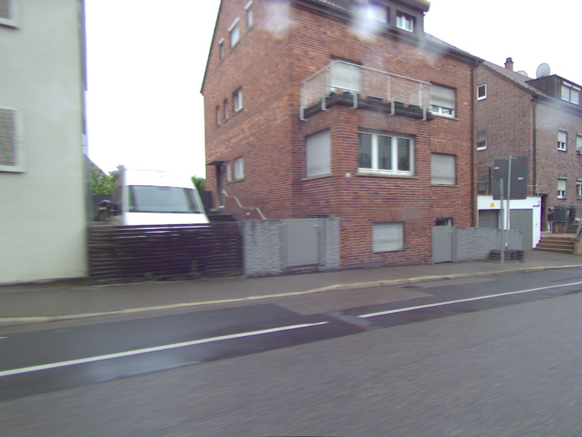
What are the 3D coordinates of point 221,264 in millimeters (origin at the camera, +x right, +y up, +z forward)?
(-1638, -1033, 8504)

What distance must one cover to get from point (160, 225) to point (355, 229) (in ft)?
17.6

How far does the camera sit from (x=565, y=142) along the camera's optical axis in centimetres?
2229

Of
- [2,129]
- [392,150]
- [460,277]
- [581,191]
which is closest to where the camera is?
[2,129]

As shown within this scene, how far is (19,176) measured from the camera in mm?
7149

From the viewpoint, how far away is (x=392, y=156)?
1146 cm

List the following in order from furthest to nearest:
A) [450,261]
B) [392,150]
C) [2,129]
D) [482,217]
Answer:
[482,217] > [450,261] > [392,150] > [2,129]

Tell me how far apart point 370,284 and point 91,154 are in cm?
678

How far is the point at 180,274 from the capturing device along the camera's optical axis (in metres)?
8.10

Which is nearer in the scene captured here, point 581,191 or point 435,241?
point 435,241

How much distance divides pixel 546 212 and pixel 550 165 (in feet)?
9.14

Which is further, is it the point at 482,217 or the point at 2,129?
the point at 482,217

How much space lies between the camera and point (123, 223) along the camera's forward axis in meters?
8.10

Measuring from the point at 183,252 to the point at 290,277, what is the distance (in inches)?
104

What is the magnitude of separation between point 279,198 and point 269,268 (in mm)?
3742

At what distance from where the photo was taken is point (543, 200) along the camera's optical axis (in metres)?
20.7

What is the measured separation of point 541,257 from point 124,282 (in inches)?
640

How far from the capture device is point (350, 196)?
34.1 ft

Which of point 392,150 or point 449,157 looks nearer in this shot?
point 392,150

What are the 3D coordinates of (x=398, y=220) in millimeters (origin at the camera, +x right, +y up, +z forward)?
(3500, -75, 11583)

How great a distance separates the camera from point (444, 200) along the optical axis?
15.6m

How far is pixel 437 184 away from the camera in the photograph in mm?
15280

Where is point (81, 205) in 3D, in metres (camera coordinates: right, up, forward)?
(-4.43, 0.26, 7.73)
